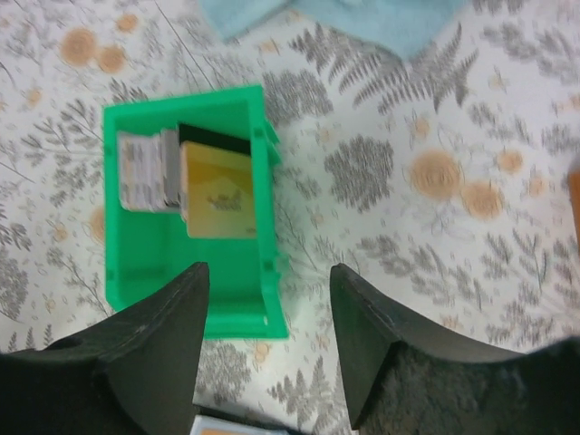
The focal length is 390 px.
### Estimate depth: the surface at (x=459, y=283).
Approx. 313 mm.

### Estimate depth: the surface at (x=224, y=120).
Approx. 289 mm.

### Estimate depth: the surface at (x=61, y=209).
Approx. 360 mm.

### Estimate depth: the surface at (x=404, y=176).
Approx. 327 mm.

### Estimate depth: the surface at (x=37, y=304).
Approx. 353 mm.

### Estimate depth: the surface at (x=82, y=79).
Approx. 372 mm.

